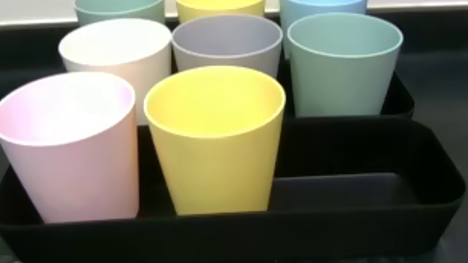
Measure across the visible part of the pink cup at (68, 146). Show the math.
True size ≈ 6.7 cm
Endpoints: (5, 151), (135, 142)
Size in the image = sqrt((135 - 5)^2 + (151 - 142)^2) = 130 px
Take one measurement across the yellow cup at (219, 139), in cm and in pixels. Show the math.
True size ≈ 6.6 cm
Endpoints: (153, 139), (277, 139)
Size in the image = 277 - 153 = 124 px
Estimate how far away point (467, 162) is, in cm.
36.4
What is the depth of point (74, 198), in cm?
26.8
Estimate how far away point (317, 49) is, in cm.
38.4
